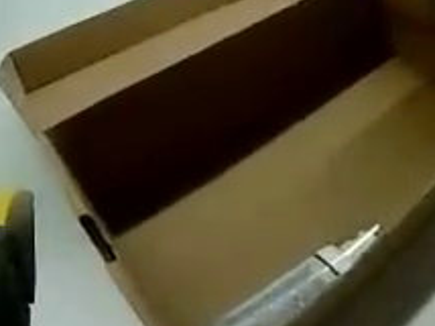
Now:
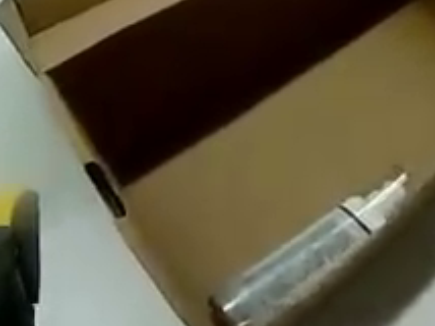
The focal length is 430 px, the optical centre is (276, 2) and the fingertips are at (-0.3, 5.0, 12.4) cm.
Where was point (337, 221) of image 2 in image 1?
[312, 269]
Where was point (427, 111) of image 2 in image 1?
[401, 163]
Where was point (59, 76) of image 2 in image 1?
[55, 135]
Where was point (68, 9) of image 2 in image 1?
[63, 67]
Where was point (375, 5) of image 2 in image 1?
[354, 63]
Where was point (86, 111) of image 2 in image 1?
[80, 168]
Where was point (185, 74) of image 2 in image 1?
[173, 133]
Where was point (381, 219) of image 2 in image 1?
[354, 266]
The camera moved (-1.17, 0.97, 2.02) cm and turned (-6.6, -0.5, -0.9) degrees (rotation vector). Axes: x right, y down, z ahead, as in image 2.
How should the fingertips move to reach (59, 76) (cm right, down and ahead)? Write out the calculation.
Match in image 1: (55, 135)
Lens distortion: too large to triangulate
Depth by eye: about 19.4 cm
Right of the camera: about -10.9 cm
Down from the camera: about 3.7 cm
From the fingertips = (right, down, depth) - fingertips = (-10.9, 3.7, 19.4) - (-0.3, 5.0, 12.4) = (-10.6, -1.3, 7.0) cm
Between the fingers? no
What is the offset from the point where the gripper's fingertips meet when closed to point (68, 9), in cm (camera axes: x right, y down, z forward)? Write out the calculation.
Match in image 1: (63, 67)
Lens distortion: too large to triangulate
Depth by eye: about 32.7 cm
Right of the camera: about -17.3 cm
Down from the camera: about 0.5 cm
From the fingertips = (right, down, depth) - fingertips = (-17.3, 0.5, 32.7) - (-0.3, 5.0, 12.4) = (-17.0, -4.5, 20.3) cm
Between the fingers? no
